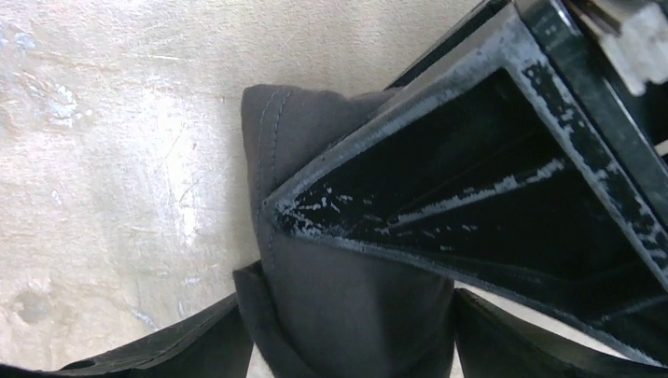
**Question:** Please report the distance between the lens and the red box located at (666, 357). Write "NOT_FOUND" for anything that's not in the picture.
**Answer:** NOT_FOUND

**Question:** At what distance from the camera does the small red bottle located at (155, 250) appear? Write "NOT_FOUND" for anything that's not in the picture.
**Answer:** NOT_FOUND

